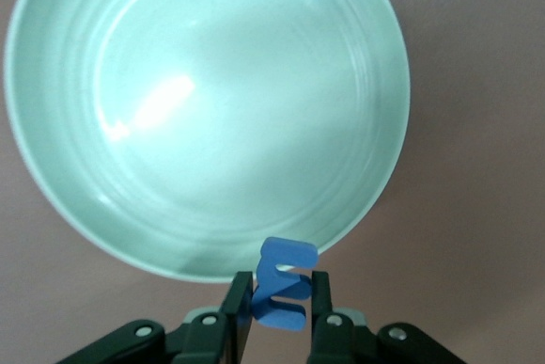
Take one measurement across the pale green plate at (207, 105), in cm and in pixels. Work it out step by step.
Actual size ≈ 19.9 cm
Opposite edges: (7, 109), (409, 109)
Size in the image = 409 - 7 = 402 px
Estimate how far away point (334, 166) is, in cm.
22.1
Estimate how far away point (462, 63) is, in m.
0.225
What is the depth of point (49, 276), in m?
0.221
